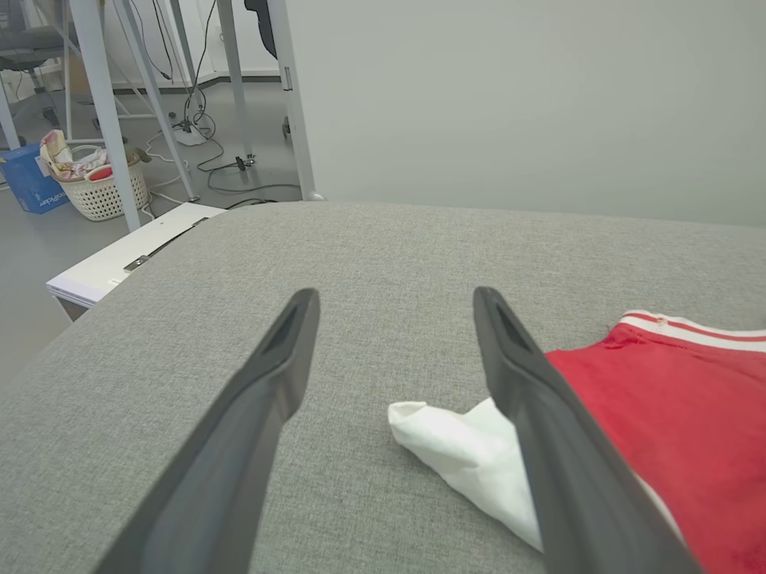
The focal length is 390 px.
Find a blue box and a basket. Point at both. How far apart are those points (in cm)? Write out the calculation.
Blue box: at (29, 180), depth ~ 122.6 cm
Basket: at (101, 192), depth ~ 118.1 cm
Difference in the image plane ~ 28.7 cm
Depth difference = 122.6 - 118.1 = 4.5 cm
Distance = sqrt(difference in the image plane**2 + depth difference**2) = sqrt(28.7**2 + 4.5**2) = 29.1 cm
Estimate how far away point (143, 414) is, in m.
0.219
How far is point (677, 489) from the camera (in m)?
0.148
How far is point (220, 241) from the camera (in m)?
0.380
